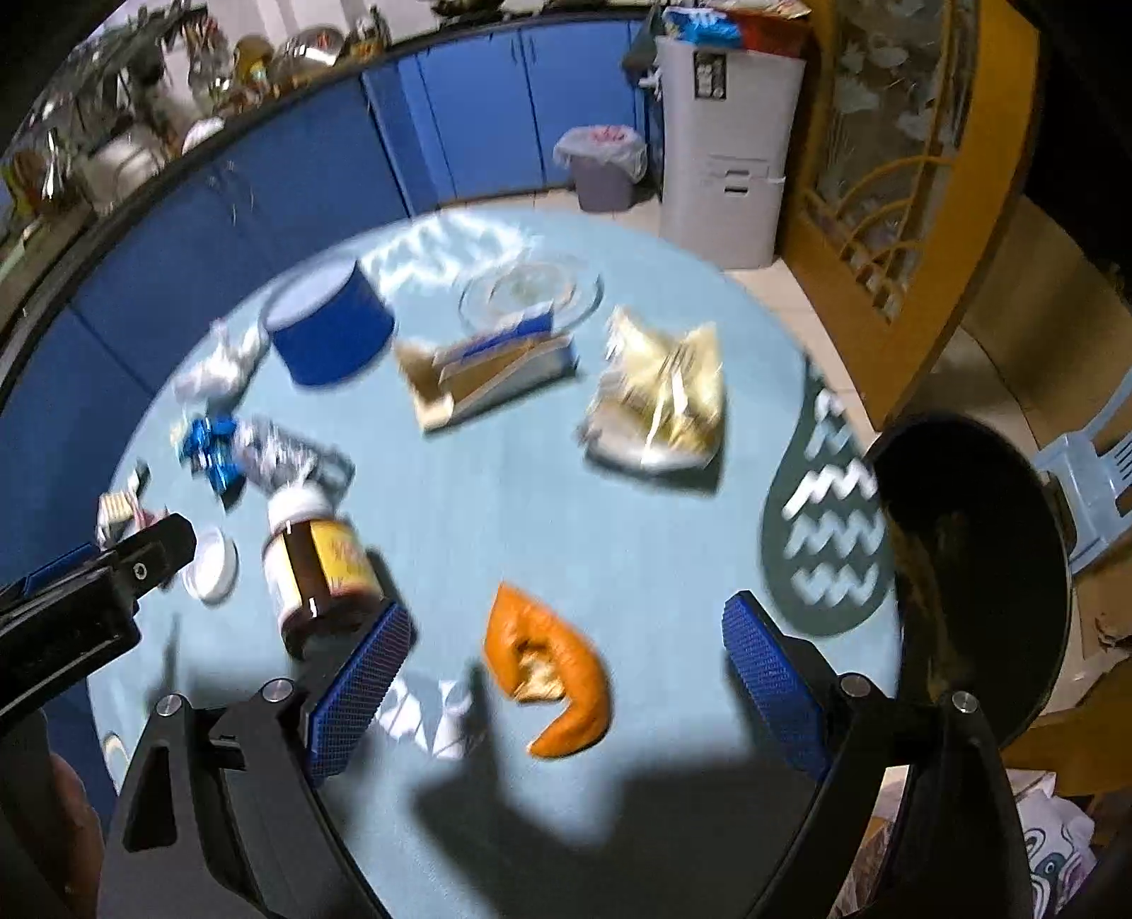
The blue tin @ column 330, row 329 and the small lined bin @ column 605, row 167: distance? Give it in inches.
Answer:
54.7 in.
Measure the width of the yellow wrapper from the image. Give it in inches.
Answer:
2.0 in.
Which has the larger distance to the camera, the orange peel or the yellow wrapper?
Answer:
The yellow wrapper.
Please give distance of the torn carton @ column 489, row 375 from the orange peel @ column 549, row 672. Give it in inches.
Answer:
5.0 in.
Need depth of the brown jar from the camera. Give it in inches.
Answer:
5.1 in.
